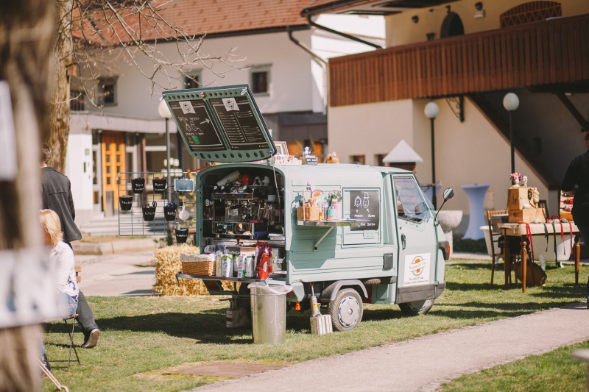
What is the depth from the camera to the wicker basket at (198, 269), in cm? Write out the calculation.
Edge pixels: (181, 268), (215, 268)
Physical span across the view ≈ 36.9 cm
Apparent span = 215 - 181 = 34 px
Focal length ≈ 930 px
Depth = focal length * physical span / apparent span = 930 * 36.9 / 34 = 1009.3 cm
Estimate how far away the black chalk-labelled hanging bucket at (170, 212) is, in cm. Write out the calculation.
Edge pixels: (170, 202), (170, 221)
Physical span across the view ≈ 22.8 cm
Apparent span = 221 - 202 = 19 px
Depth = focal length * physical span / apparent span = 930 * 22.8 / 19 = 1116.0 cm
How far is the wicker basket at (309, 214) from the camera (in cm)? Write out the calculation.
Edge pixels: (296, 213), (319, 213)
Physical span across the view ≈ 23.0 cm
Apparent span = 319 - 296 = 23 px
Depth = focal length * physical span / apparent span = 930 * 23.0 / 23 = 930.0 cm
